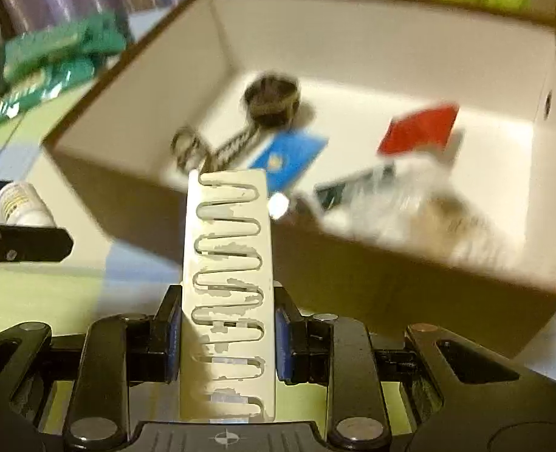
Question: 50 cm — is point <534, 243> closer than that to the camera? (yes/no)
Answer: yes

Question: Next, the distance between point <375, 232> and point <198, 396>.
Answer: approx. 22.2 cm

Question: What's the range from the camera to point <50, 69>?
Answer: approx. 52.7 cm

